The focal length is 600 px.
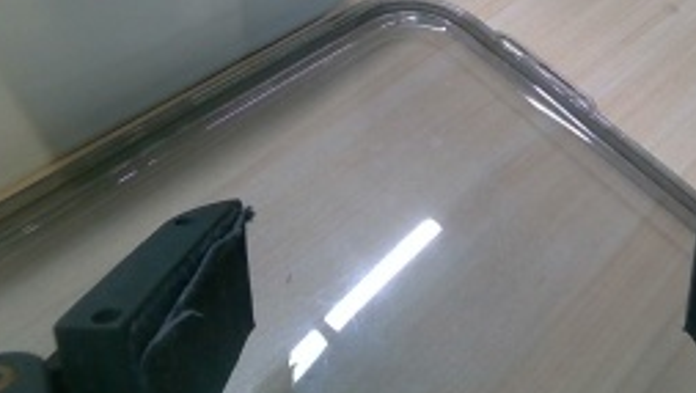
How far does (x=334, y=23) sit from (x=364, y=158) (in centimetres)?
5.0

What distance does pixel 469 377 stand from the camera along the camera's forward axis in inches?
5.40

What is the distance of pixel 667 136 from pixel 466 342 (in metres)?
0.098

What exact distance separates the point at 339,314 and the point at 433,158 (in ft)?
0.175

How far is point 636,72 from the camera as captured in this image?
0.192m

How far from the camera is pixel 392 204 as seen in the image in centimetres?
16.0

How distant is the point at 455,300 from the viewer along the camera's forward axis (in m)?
0.147

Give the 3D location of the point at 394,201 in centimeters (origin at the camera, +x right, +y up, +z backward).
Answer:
(1.3, -0.1, -16.0)

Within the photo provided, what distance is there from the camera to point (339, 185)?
16.2 centimetres

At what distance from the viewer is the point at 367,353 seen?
13.9 centimetres

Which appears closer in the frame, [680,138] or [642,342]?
[642,342]

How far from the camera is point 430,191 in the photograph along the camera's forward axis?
16.3 cm

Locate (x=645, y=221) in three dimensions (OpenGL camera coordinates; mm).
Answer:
(84, -7, -161)

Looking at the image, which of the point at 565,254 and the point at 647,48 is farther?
the point at 647,48

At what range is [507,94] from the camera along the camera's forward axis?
0.182 meters

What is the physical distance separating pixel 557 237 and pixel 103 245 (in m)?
0.115

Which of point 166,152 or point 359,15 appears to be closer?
point 166,152

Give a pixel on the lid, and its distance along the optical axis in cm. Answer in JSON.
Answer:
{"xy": [573, 100], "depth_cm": 18.2}
